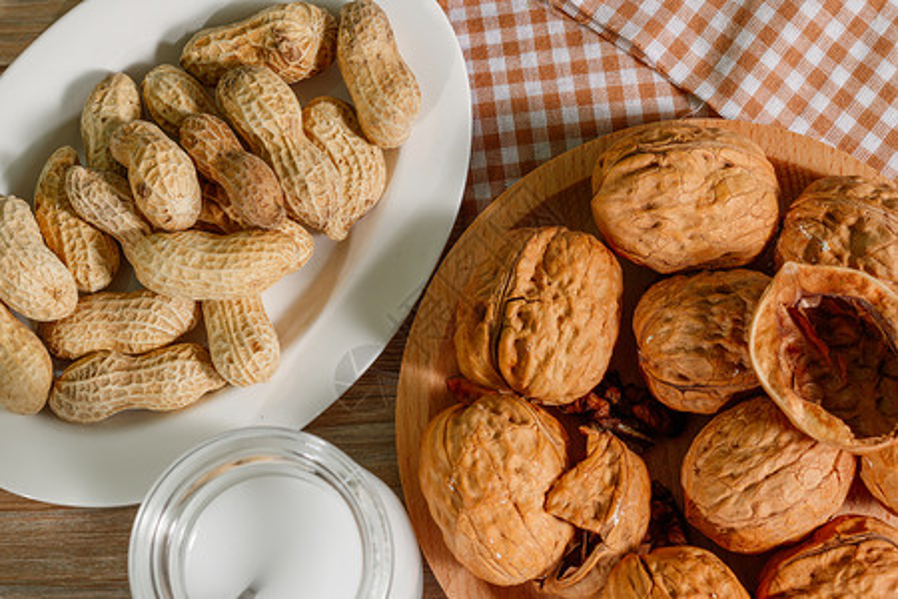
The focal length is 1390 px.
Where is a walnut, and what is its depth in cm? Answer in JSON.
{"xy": [495, 486], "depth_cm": 29.0}
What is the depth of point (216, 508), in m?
0.30
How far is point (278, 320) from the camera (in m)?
0.34
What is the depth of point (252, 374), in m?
0.33
